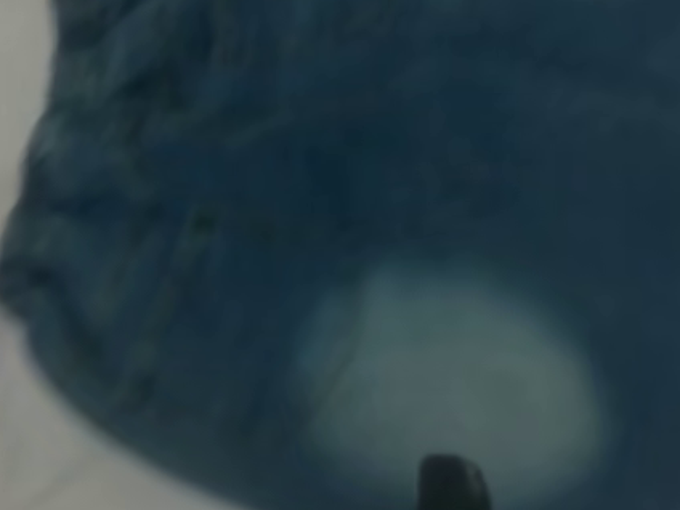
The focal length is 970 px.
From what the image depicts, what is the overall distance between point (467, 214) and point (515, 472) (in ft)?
0.396

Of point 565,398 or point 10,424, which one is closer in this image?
point 565,398

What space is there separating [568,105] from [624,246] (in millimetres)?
77

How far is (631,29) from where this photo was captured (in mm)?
454

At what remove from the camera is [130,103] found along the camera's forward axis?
586 millimetres

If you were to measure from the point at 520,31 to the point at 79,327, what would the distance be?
286 millimetres

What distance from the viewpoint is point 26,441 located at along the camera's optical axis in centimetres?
54.4

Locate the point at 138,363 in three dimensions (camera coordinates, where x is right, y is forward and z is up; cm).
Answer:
(-10.6, 51.5, -5.7)

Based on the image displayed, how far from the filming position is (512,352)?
0.421 meters

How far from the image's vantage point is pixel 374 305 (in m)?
0.462

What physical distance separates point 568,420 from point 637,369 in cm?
3.5

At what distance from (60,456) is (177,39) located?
24.8 cm

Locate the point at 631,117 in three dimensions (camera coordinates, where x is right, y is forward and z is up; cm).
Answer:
(13.0, 43.6, 6.1)

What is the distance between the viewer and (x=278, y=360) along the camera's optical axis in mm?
476

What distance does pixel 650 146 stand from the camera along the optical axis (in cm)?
42.7

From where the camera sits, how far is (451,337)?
43.8 centimetres

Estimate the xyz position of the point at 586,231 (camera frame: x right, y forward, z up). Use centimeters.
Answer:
(10.7, 42.3, 1.0)

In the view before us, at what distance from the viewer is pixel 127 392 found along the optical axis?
513 mm

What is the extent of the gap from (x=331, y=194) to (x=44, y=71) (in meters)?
0.249
